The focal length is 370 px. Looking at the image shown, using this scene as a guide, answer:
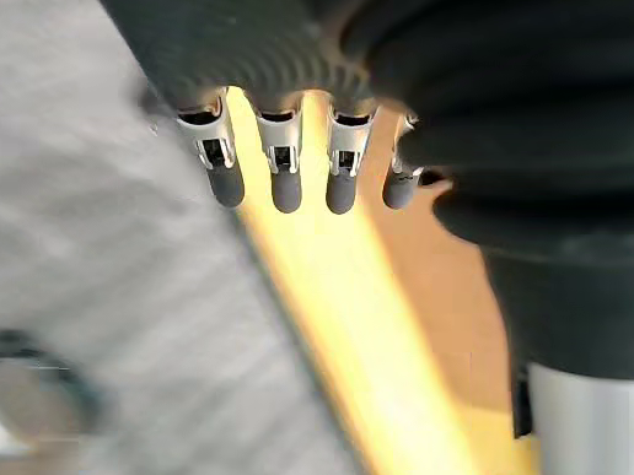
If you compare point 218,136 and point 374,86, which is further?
point 218,136

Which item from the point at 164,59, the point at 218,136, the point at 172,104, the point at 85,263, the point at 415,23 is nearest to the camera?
the point at 415,23

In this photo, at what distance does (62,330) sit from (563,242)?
0.552 metres

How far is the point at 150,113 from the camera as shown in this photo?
22.57 inches

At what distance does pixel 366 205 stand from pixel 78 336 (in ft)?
1.429

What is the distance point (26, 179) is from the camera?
480 mm

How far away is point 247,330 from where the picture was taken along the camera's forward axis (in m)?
0.588

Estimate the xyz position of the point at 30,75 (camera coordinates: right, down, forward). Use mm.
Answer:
(-374, -210, 509)

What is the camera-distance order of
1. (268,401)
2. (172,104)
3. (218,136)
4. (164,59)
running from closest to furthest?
1. (164,59)
2. (172,104)
3. (218,136)
4. (268,401)

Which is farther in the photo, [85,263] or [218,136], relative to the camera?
[85,263]

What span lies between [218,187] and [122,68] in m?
0.517

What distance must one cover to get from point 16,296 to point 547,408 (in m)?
0.556

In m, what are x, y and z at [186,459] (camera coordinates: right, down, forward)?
(-0.183, 0.313, 0.503)

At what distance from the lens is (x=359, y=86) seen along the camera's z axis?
0.284ft

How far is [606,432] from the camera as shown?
56 millimetres

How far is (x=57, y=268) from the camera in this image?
47.5 centimetres

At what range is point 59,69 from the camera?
528 mm

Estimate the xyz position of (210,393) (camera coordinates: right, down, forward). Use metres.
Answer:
(-0.157, 0.232, 0.538)

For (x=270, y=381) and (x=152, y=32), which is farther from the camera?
(x=270, y=381)

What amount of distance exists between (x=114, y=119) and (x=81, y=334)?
300mm

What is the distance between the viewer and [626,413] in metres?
0.055

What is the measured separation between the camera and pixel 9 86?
0.494m

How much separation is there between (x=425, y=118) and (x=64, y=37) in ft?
2.126
